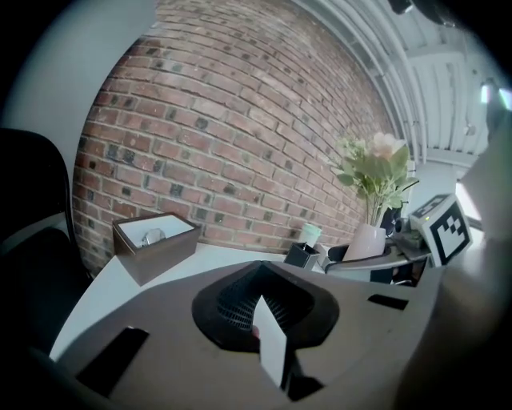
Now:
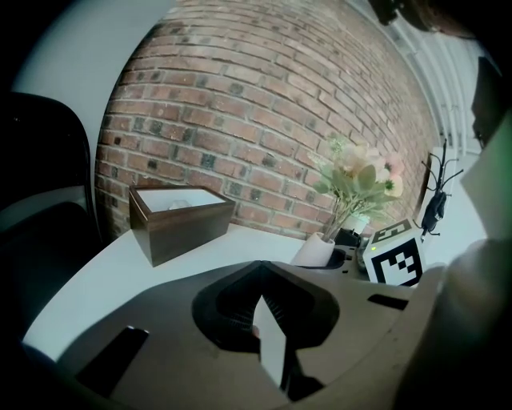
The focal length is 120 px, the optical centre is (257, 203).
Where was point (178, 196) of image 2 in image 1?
[152, 225]
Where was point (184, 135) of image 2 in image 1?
[154, 166]
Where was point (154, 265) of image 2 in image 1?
[140, 284]
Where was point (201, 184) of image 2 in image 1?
[170, 210]
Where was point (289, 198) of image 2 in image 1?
[248, 219]
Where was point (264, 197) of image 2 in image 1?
[226, 219]
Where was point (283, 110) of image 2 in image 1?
[243, 143]
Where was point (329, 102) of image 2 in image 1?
[286, 133]
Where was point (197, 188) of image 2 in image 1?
[167, 214]
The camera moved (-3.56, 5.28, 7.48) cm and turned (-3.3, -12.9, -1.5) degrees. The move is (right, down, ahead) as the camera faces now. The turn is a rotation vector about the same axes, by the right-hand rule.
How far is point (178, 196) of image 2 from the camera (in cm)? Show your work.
Same point in image 1: (152, 225)
Lens distortion: too large to triangulate
Depth ≈ 26.3 cm
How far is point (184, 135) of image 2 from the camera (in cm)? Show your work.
Same point in image 1: (154, 166)
Lens distortion: too large to triangulate
Depth ≈ 29.2 cm
